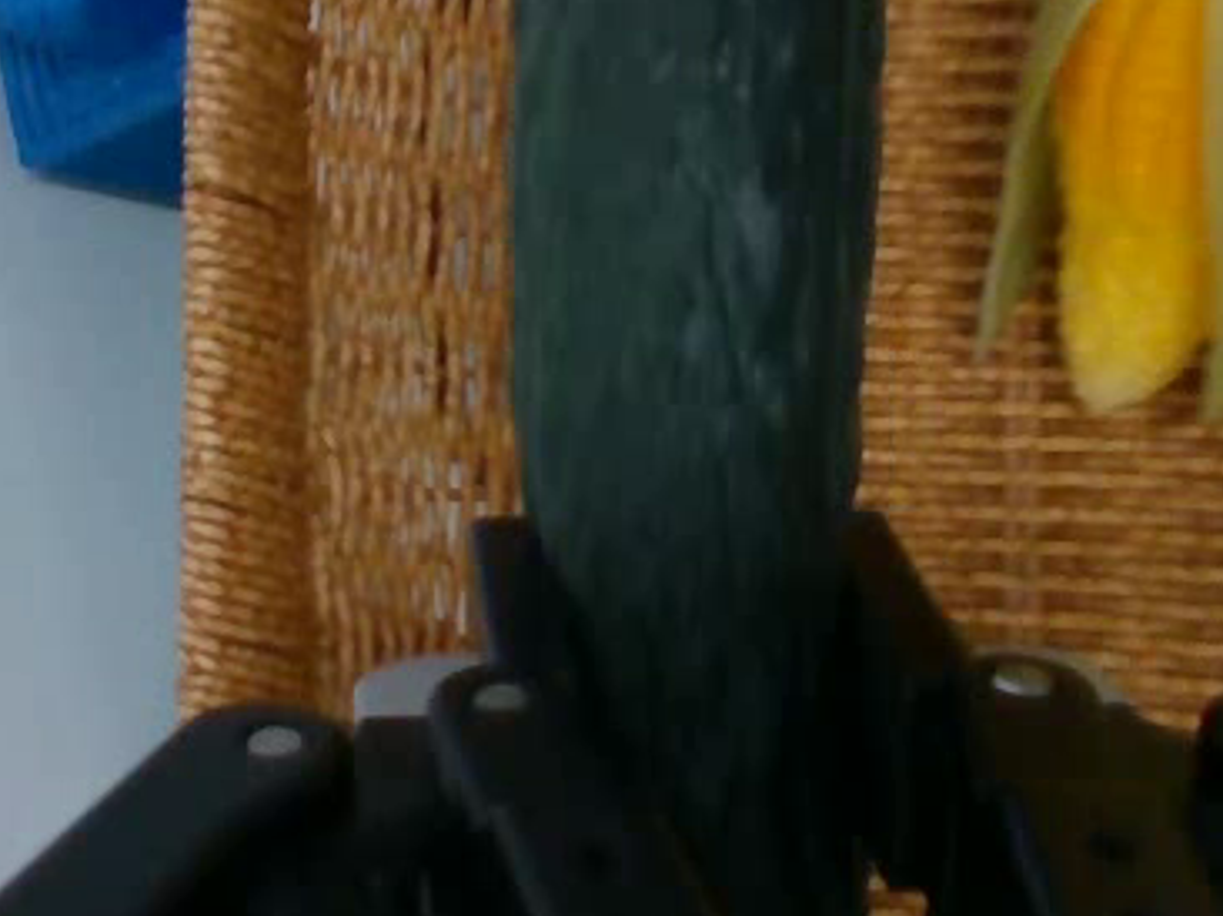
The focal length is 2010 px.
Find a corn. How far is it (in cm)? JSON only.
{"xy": [1191, 41], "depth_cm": 24.8}
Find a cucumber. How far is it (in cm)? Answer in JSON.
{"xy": [696, 205], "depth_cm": 15.8}
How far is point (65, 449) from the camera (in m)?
0.538
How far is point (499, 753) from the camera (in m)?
0.133
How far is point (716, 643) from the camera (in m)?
0.166
